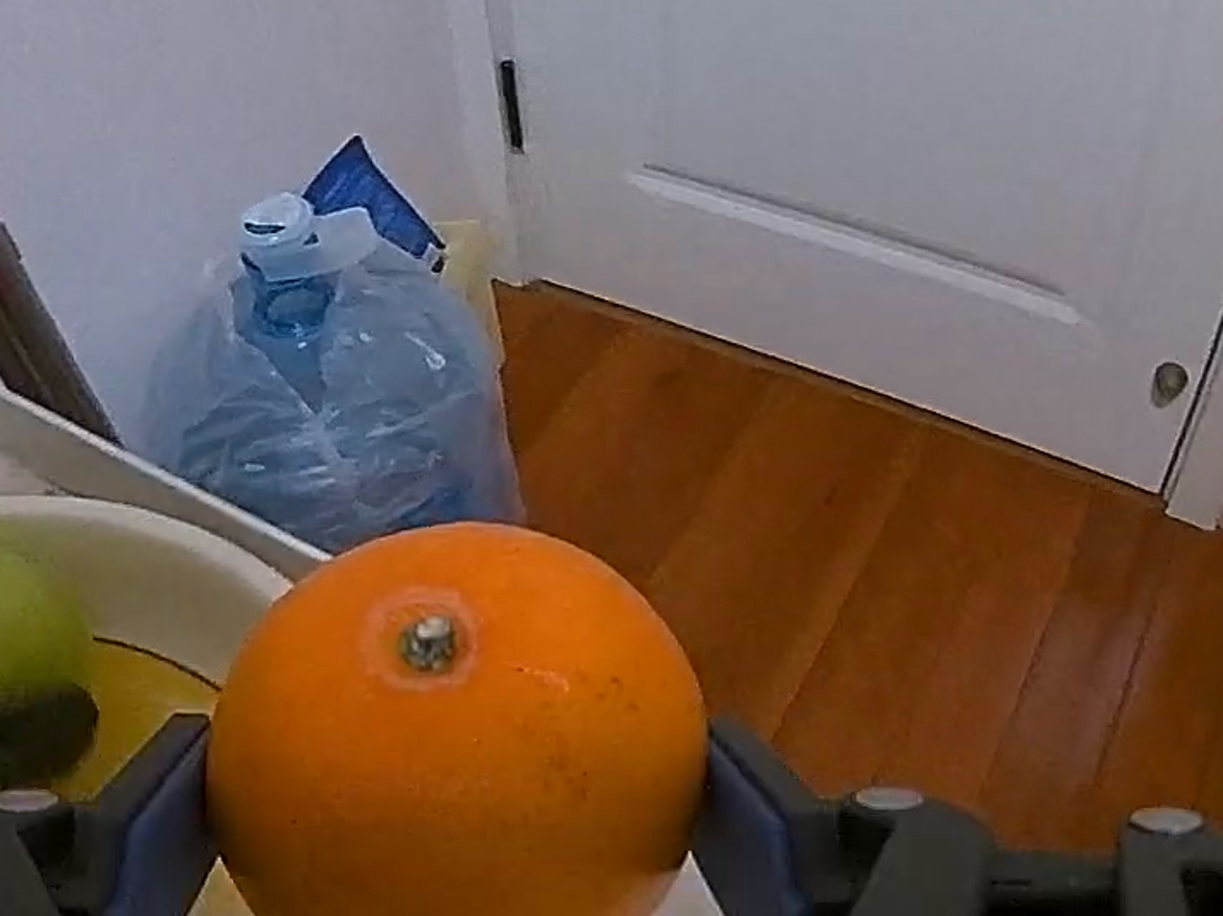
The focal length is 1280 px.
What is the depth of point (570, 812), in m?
0.114
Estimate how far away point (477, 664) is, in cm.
11.9
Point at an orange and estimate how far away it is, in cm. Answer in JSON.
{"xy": [462, 733], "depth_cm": 11.5}
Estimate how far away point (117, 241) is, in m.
1.027
